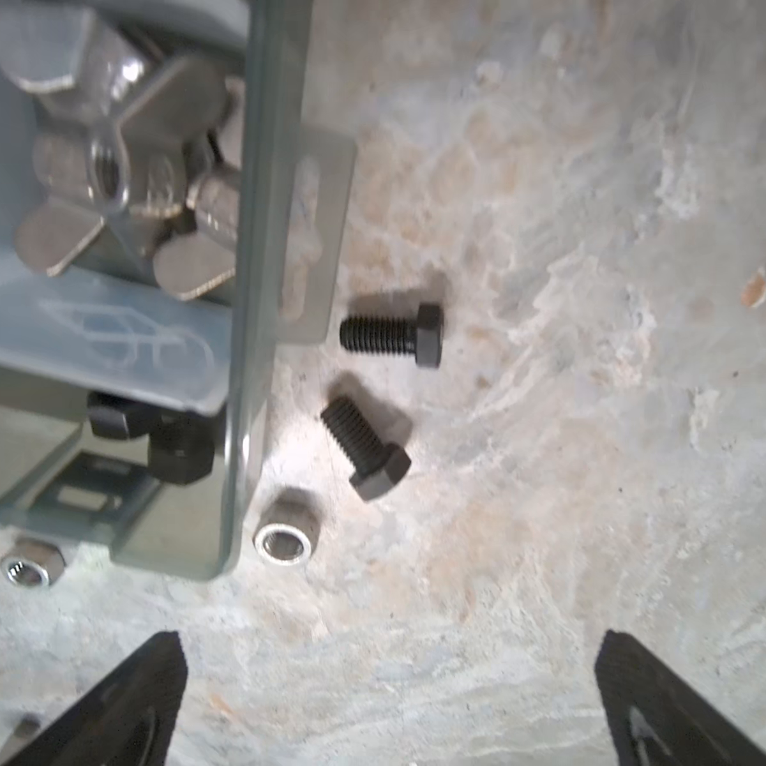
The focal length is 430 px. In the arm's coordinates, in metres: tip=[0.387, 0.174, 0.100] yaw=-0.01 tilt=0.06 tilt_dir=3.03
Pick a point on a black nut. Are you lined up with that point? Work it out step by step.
Black nut: at (181, 437)
Spot straight below the gripper: (393, 486)
Error right in the image ≈ -0.075 m
Error up in the image ≈ 0.013 m
Image right, in the arm's axes = (cos(yaw), sin(yaw)) = (cos(-0.01), sin(-0.01)) = (1.000, -0.010)
Image up, in the arm's axes = (-sin(yaw), cos(yaw)) = (0.010, 1.000)
Move = error right × image right + error up × image up = -0.075 × (1.000, -0.010) + 0.013 × (0.010, 1.000) = (-0.075, 0.014) m
Goal = tip + move = (0.387, 0.174) + (-0.075, 0.014) = (0.312, 0.188) m
Length of the move = √((-0.075)² + 0.014²) = 0.076 m
Lined up (within 0.02 m)? 0.076 ≥ 0.02, so no
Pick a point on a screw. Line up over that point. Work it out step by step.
Screw: at (368, 333)
Spot straight below the gripper: (393, 486)
Error right in the image ≈ -0.008 m
Error up in the image ≈ 0.048 m
Image right, in the arm's axes = (cos(yaw), sin(yaw)) = (cos(-0.01), sin(-0.01)) = (1.000, -0.010)
Image up, in the arm's axes = (-sin(yaw), cos(yaw)) = (0.010, 1.000)
Move = error right × image right + error up × image up = -0.008 × (1.000, -0.010) + 0.048 × (0.010, 1.000) = (-0.008, 0.048) m
Goal = tip + move = (0.387, 0.174) + (-0.008, 0.048) = (0.379, 0.222) m
Length of the move = √((-0.008)² + 0.048²) = 0.049 m
Lined up before moving (within 0.02 m)? 0.049 ≥ 0.02, so no
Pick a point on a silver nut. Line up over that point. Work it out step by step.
Silver nut: at (32, 565)
Spot straight below the gripper: (393, 486)
Error right in the image ≈ -0.162 m
Error up in the image ≈ -0.056 m
Image right, in the arm's axes = (cos(yaw), sin(yaw)) = (cos(-0.01), sin(-0.01)) = (1.000, -0.010)
Image up, in the arm's axes = (-sin(yaw), cos(yaw)) = (0.010, 1.000)
Move = error right × image right + error up × image up = -0.162 × (1.000, -0.010) + (-0.056) × (0.010, 1.000) = (-0.163, -0.054) m
Goal = tip + move = (0.387, 0.174) + (-0.163, -0.054) = (0.224, 0.120) m
Length of the move = √((-0.163)² + (-0.054)²) = 0.172 m
Lined up before moving (within 0.02 m)? 0.172 ≥ 0.02, so no
